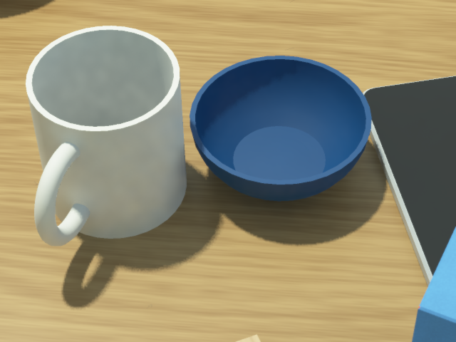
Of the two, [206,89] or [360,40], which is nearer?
[206,89]

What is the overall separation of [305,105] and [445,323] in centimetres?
28.5

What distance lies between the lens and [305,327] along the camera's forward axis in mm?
566

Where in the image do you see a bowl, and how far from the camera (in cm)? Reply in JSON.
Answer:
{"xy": [280, 126], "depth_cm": 65.5}

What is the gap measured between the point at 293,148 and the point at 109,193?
0.119 metres

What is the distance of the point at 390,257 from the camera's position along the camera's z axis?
1.951ft

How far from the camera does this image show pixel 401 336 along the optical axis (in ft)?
1.842

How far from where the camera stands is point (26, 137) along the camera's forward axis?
2.158ft

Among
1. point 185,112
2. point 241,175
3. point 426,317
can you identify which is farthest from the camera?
point 185,112

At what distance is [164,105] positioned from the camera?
55.7cm

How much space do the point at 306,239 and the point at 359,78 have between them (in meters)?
0.129

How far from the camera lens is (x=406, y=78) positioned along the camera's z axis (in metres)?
0.686

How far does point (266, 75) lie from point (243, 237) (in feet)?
0.331

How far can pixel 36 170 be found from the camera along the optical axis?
0.640m

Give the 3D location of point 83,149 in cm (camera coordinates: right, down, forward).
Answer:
(-7.1, -1.0, 55.7)

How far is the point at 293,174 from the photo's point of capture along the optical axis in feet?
2.065

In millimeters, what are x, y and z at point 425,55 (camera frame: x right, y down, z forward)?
(121, -71, 700)

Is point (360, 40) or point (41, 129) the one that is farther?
point (360, 40)
